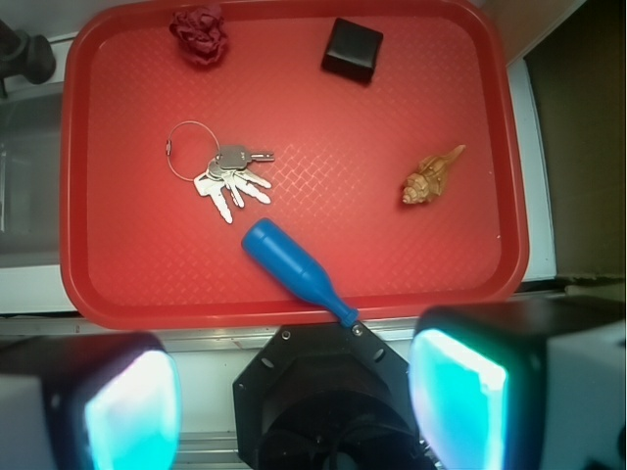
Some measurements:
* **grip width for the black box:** 0.046 m
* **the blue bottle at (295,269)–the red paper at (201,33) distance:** 0.227 m
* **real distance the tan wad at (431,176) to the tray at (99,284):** 0.308 m
